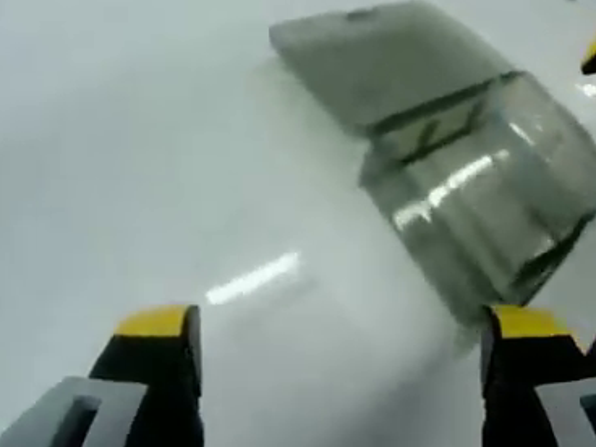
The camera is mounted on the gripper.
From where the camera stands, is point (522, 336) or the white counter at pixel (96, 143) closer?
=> point (522, 336)
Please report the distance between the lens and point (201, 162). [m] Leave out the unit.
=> 0.203
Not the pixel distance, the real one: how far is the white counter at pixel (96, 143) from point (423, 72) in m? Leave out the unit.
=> 0.245
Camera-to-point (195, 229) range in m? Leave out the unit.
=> 0.185
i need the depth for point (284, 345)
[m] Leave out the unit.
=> 0.165
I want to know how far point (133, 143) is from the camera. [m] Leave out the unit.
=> 0.204
